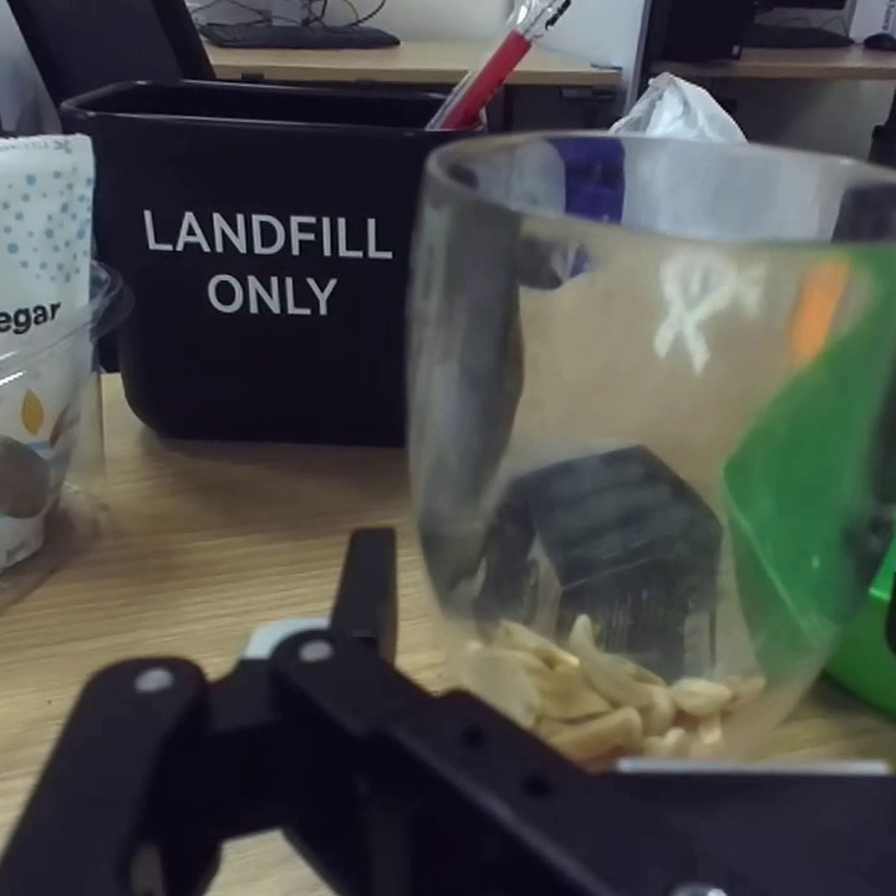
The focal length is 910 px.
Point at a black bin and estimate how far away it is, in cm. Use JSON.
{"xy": [256, 194], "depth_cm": 39.9}
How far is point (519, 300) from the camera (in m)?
0.109
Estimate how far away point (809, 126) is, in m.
3.312
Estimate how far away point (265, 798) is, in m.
0.113
